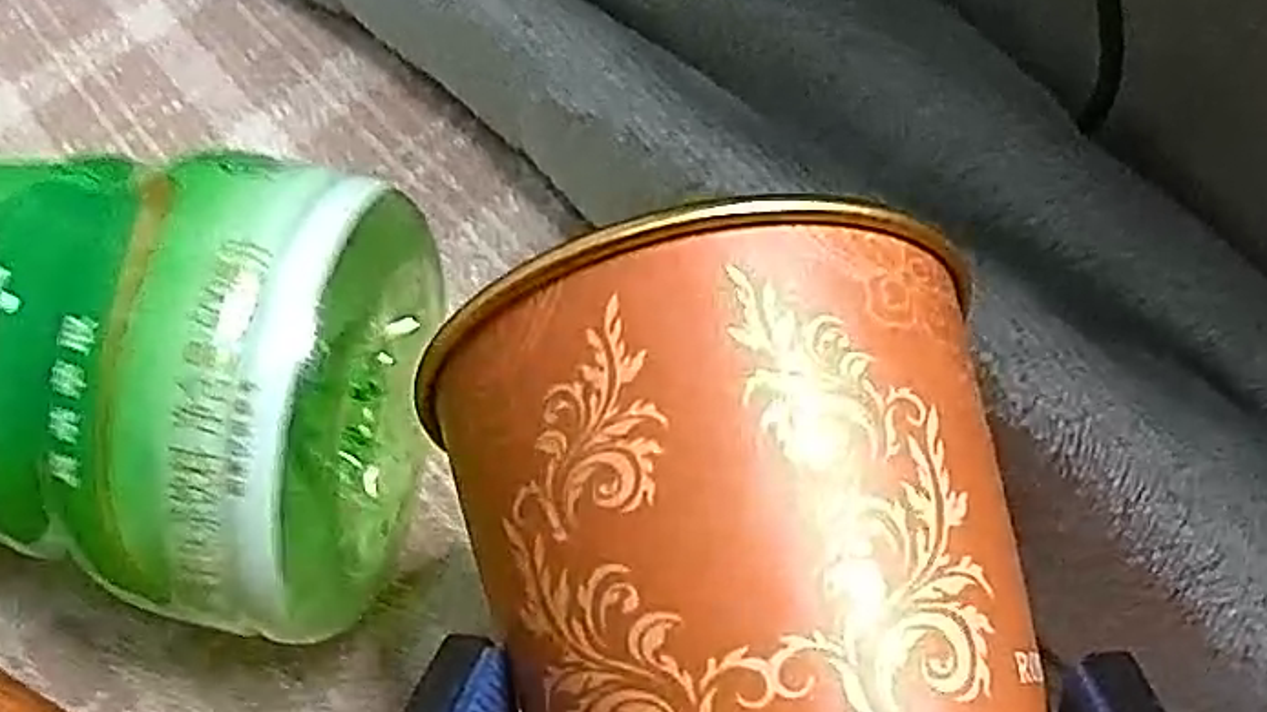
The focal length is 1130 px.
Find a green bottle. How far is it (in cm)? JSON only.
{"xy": [156, 376], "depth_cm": 11.1}
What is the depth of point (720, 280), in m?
0.11
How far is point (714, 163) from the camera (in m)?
0.17
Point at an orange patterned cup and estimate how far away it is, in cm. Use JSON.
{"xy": [714, 435], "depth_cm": 10.3}
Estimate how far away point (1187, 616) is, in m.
0.15
